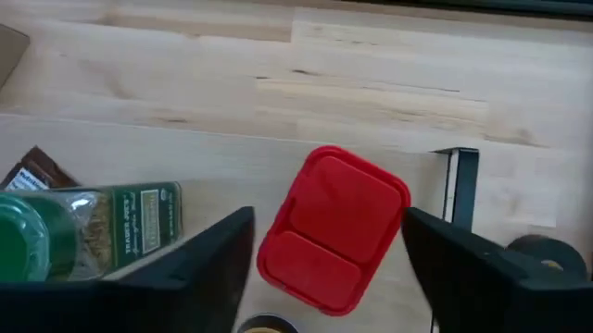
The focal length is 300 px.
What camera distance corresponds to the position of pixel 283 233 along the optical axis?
0.419 ft

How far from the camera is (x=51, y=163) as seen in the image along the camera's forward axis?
220 millimetres

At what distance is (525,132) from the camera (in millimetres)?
339

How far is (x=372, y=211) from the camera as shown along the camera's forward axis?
0.125 m

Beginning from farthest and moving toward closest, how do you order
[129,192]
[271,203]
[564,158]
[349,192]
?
[564,158]
[271,203]
[129,192]
[349,192]

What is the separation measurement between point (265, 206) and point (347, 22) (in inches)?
10.07

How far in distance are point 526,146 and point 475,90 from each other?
8.6 cm

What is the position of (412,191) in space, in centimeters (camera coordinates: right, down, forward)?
(7.5, 1.5, 20.3)

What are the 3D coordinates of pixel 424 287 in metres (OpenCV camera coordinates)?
(0.037, 0.036, 0.091)

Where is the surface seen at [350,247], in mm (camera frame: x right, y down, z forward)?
(20, 33, 126)

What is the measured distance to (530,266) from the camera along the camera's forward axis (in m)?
0.063

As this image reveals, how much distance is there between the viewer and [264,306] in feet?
0.690

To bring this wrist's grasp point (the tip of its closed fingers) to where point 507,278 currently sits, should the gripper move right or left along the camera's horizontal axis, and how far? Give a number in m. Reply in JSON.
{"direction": "right", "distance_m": 0.030}

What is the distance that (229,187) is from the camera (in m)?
0.213

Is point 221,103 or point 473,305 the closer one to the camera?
point 473,305

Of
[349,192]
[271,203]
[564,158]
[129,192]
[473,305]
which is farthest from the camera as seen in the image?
[564,158]

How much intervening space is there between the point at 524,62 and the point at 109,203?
1.376 feet

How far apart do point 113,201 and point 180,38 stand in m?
0.287

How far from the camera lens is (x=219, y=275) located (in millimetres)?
72

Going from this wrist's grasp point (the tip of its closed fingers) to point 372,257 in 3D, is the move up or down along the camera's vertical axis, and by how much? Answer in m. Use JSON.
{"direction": "down", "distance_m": 0.019}

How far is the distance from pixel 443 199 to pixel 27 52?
50.8cm

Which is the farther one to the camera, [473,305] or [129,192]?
[129,192]

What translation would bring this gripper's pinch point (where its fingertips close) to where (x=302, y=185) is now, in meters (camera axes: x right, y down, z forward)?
(-0.011, -0.011, 0.018)

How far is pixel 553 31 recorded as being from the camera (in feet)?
1.101

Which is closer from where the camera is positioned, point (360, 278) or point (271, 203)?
point (360, 278)

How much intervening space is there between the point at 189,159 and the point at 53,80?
0.304m

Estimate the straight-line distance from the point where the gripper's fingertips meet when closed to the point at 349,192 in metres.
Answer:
0.021
